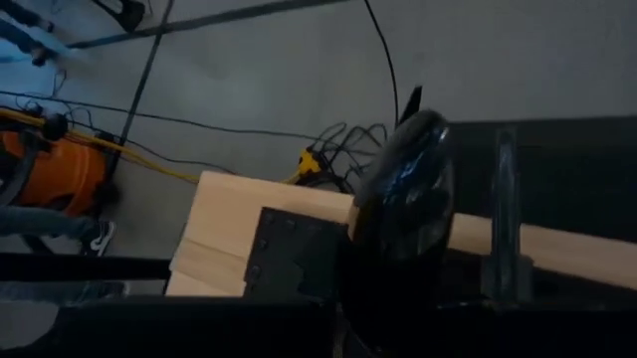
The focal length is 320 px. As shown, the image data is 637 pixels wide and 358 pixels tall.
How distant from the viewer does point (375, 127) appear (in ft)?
3.72

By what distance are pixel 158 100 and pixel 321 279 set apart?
2.08 m

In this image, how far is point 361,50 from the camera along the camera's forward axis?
1235 millimetres

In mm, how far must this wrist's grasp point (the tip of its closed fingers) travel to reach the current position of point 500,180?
84

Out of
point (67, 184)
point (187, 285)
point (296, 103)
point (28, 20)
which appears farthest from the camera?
point (28, 20)

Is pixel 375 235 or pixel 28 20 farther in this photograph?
pixel 28 20

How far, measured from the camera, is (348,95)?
1217 millimetres

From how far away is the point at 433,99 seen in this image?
1.06 metres

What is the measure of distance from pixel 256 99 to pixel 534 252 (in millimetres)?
1412

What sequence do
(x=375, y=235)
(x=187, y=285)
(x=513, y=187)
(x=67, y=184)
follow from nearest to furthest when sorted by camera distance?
(x=375, y=235)
(x=513, y=187)
(x=187, y=285)
(x=67, y=184)

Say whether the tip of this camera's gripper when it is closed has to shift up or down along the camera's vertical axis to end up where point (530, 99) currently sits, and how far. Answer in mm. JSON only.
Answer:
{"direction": "up", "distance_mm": 255}

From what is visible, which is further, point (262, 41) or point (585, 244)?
point (262, 41)

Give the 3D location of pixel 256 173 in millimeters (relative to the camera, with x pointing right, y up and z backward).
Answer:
(-271, 35, -1363)

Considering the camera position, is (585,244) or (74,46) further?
(74,46)

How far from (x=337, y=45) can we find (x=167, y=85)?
1103mm

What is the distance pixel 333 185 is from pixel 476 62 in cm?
61.2

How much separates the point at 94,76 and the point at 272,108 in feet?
5.95

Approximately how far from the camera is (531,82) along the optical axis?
3.041ft

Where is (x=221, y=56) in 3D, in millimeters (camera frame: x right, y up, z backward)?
(-512, 650, -1658)

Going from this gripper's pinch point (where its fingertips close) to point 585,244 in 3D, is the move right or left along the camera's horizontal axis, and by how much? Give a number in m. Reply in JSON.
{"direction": "right", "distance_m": 0.121}

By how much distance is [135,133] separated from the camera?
1.90 metres

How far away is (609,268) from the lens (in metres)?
0.15

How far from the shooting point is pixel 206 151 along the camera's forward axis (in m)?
1.55

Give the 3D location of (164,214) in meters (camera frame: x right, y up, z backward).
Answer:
(-0.773, -0.161, -1.593)

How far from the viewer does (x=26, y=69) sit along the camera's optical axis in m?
2.92

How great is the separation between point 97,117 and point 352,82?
6.292ft

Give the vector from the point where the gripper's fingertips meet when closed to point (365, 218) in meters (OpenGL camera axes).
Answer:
(0.000, 0.011, 0.038)
